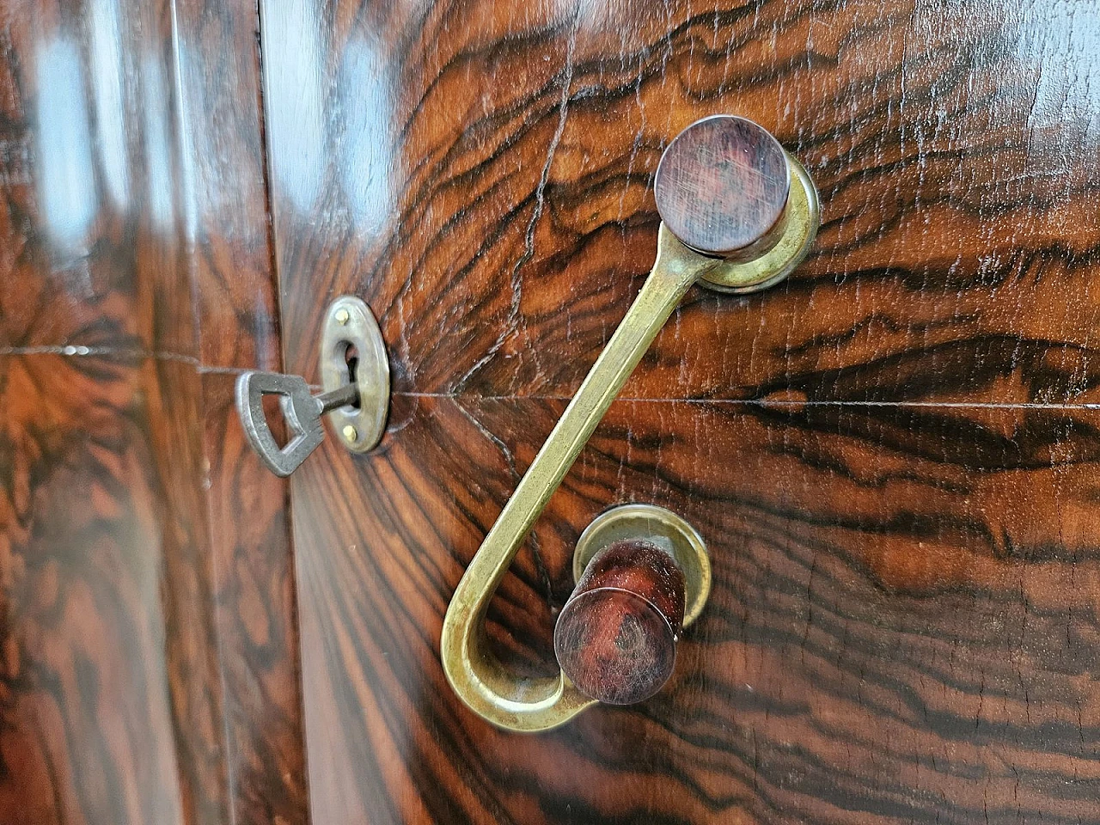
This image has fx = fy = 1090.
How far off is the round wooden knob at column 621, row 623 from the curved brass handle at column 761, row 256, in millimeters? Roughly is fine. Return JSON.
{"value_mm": 100}

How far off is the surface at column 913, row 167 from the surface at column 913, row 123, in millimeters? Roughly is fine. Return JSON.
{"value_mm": 11}

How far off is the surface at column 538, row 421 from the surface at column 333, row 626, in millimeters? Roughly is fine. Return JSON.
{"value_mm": 120}

